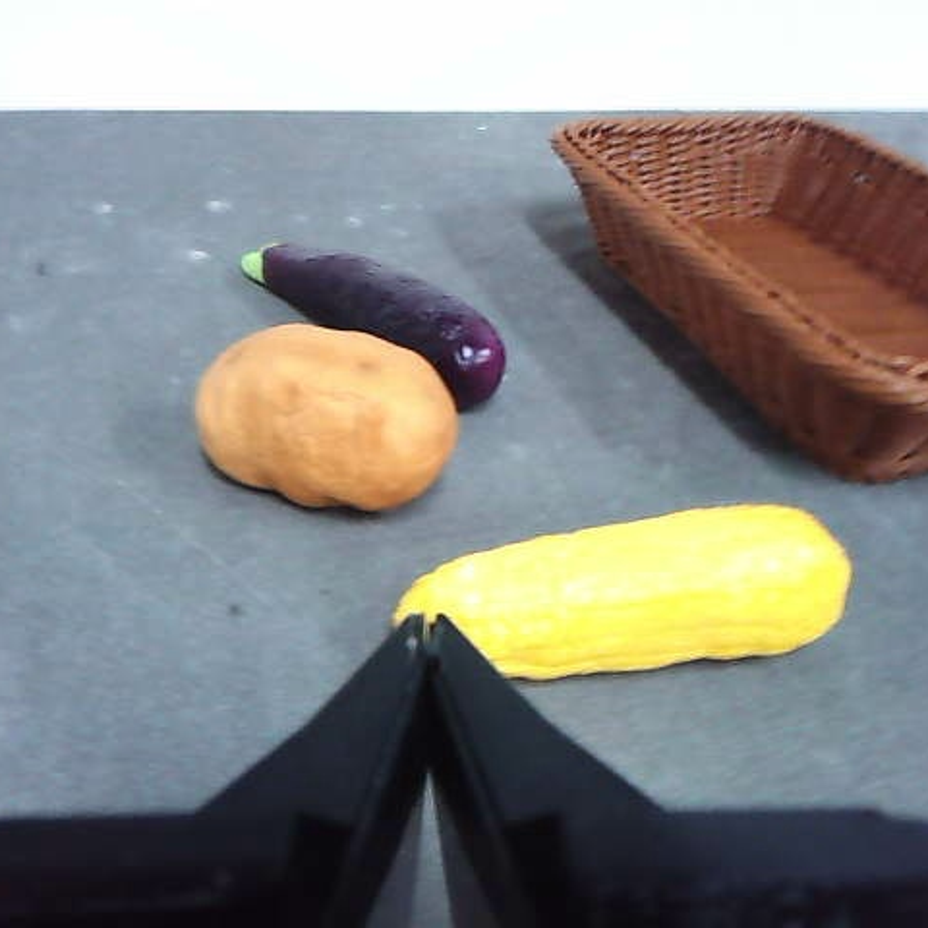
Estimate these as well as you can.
Query: Imagine someone sliding the small dark purple eggplant over to the long bumpy yellow cob. Right or left, in the image? Return JSON.
Result: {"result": "right"}
Query: In the image, should the brown wicker basket at (876, 414) move up or down to reach the long bumpy yellow cob? Return JSON.
Result: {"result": "down"}
Query: Seen from the camera, does the small dark purple eggplant appear farther or closer than the long bumpy yellow cob? Return JSON.
Result: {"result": "farther"}
Query: In comparison with the brown wicker basket at (876, 414), is the long bumpy yellow cob positioned left or right in the photo? Return JSON.
Result: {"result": "left"}
Query: For the small dark purple eggplant to reach the long bumpy yellow cob, which vertical direction in the image does it need to move? Return JSON.
Result: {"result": "down"}
